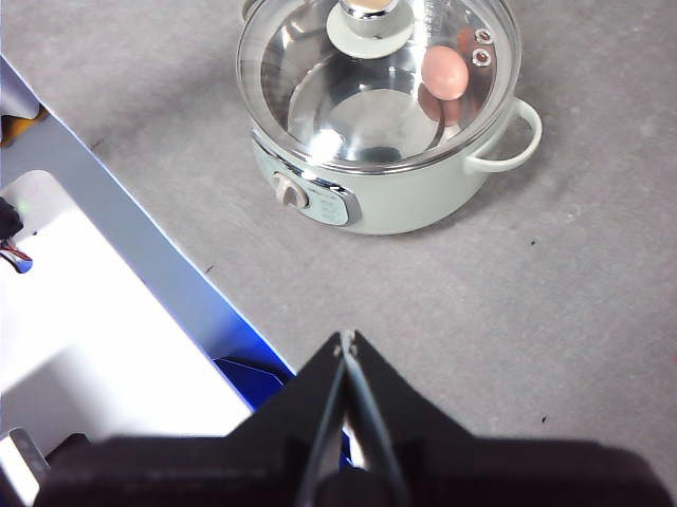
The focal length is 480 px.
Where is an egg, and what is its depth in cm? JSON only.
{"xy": [444, 71], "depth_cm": 45.3}
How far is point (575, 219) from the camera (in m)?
0.48
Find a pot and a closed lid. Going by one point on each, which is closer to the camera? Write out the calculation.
Pot: pixel (407, 202), depth ≈ 40.7 cm
Closed lid: pixel (317, 79), depth ≈ 51.5 cm
Compare the depths: 40.7 < 51.5
Closer to the camera: pot
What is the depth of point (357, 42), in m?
0.37
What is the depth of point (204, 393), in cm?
44.4
